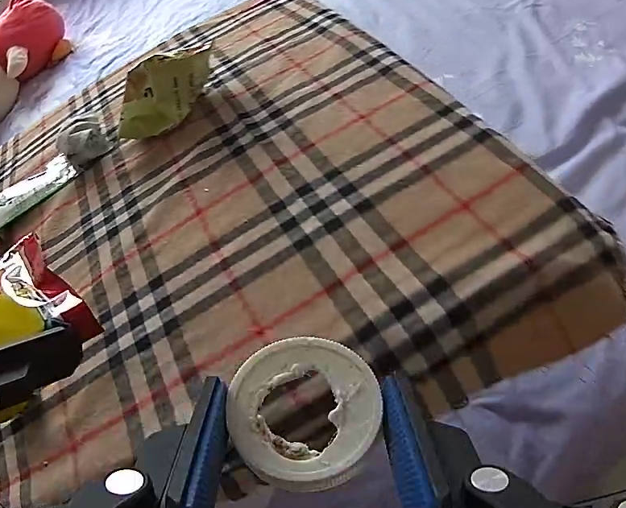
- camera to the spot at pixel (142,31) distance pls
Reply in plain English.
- Depth: 106.4 cm.
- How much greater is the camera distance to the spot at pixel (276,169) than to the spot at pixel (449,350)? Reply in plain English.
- Depth difference is 8.0 cm.
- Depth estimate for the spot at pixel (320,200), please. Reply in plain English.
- I'd estimate 23.6 cm.
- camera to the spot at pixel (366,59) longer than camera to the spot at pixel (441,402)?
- Yes
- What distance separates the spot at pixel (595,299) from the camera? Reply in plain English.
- Its depth is about 17.5 cm.
